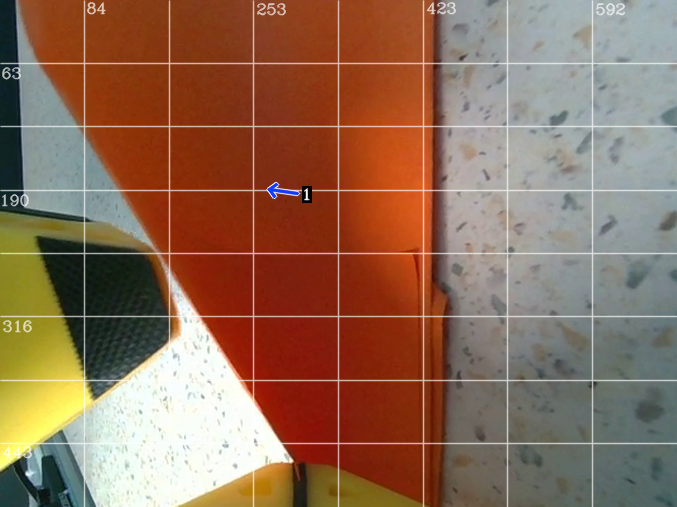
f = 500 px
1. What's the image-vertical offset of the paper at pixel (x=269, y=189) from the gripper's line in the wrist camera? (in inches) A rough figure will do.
up by 2
